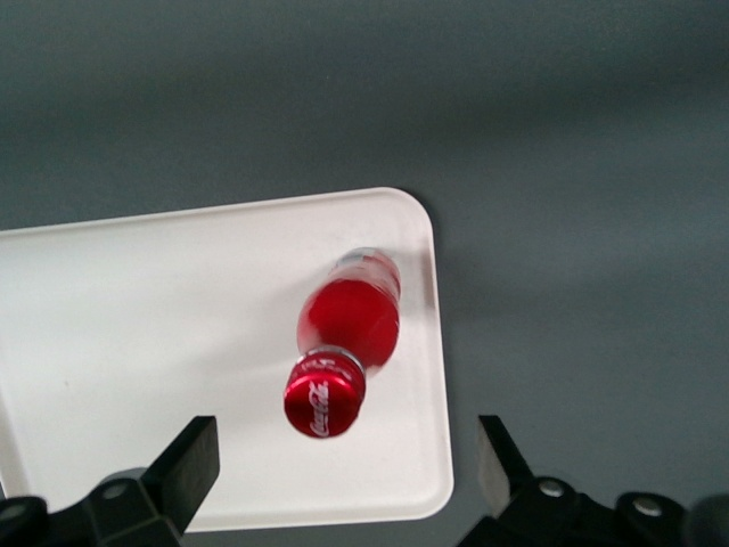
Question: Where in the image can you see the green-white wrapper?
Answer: no green-white wrapper in this image

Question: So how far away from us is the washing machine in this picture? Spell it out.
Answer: not in frame

Question: How far apart are the spot at 434,214 and the spot at 90,433 in real space, point to point? Spell it out.
Answer: thirteen inches

Question: I'd like to know the distance between the spot at 502,375 and the spot at 169,62. Spell it out.
Answer: thirteen inches

Question: I want to know how far the small red plastic coke bottle is from the camera. Spell it out.
Answer: seven inches

